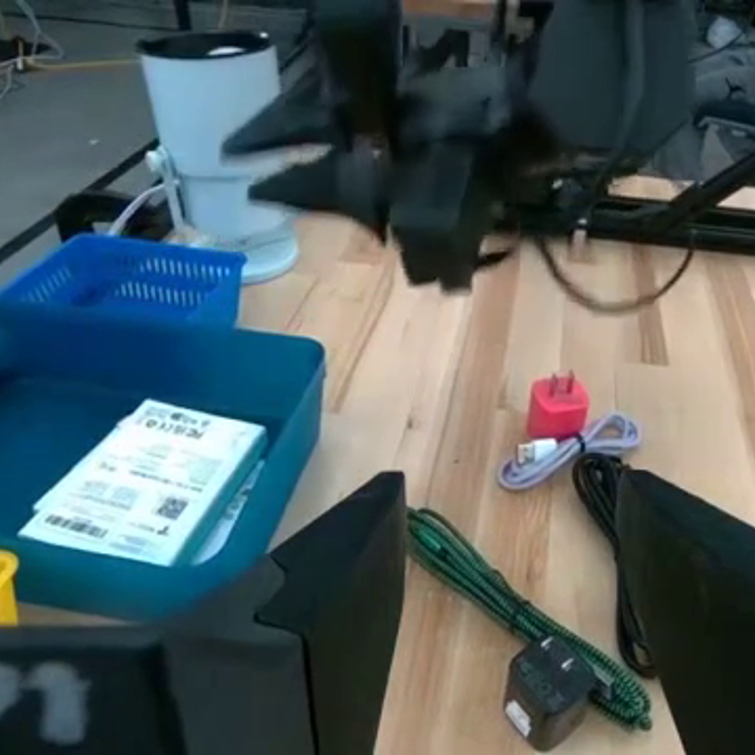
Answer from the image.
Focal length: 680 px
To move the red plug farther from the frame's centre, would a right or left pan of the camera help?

Left.

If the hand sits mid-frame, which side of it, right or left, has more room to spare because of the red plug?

Left.

